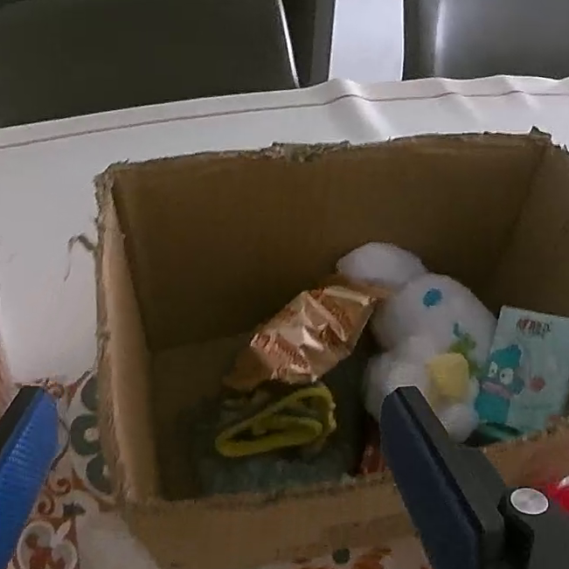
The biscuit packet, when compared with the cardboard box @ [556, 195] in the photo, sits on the left.
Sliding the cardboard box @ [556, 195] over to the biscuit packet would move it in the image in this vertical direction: down.
